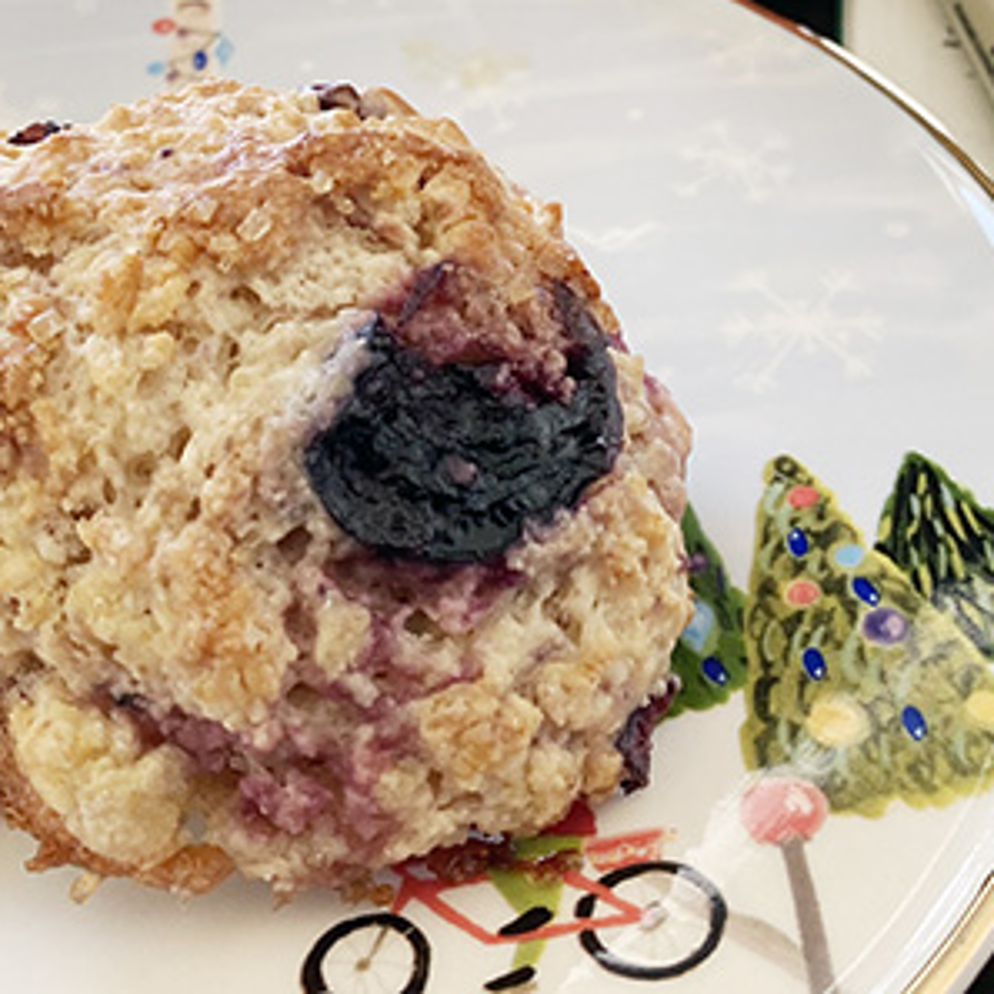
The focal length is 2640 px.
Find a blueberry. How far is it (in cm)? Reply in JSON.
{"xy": [465, 445], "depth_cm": 25.7}
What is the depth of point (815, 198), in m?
0.32
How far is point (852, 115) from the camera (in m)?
0.33
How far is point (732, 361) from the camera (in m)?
0.30
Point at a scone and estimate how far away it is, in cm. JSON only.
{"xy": [245, 478], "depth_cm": 25.1}
